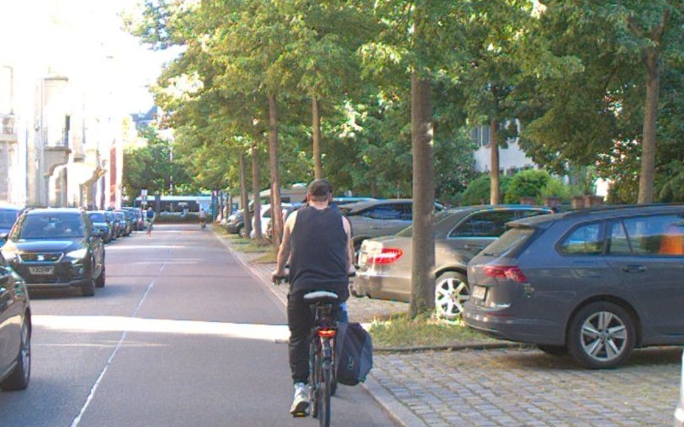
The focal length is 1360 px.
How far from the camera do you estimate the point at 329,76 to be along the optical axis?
25.8 meters

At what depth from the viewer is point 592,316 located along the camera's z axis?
1294 centimetres

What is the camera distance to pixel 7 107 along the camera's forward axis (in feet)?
190

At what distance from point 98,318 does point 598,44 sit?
11057 millimetres

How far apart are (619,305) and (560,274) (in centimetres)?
61

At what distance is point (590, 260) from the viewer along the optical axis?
12984 mm

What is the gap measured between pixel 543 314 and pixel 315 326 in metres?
3.93

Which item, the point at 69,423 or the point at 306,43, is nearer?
the point at 69,423

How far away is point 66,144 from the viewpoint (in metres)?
78.9

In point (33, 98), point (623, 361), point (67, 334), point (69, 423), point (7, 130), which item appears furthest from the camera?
point (33, 98)

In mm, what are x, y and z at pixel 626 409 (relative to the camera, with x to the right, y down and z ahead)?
(2087, 1378, 10238)

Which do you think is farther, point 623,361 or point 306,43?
point 306,43

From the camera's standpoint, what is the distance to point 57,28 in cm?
7784

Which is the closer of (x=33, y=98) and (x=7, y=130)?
(x=7, y=130)

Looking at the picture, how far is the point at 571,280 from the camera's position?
42.3ft

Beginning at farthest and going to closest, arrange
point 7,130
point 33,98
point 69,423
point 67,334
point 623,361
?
point 33,98, point 7,130, point 67,334, point 623,361, point 69,423

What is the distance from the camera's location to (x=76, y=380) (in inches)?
482

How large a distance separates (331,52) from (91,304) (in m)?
6.99

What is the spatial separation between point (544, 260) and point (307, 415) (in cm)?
429

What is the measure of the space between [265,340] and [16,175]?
151 feet

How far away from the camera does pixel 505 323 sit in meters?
13.0

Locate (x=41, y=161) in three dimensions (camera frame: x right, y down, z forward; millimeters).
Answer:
(-15100, -2472, 67341)

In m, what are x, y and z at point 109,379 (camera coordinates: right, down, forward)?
(-2.12, 1.45, 12.32)
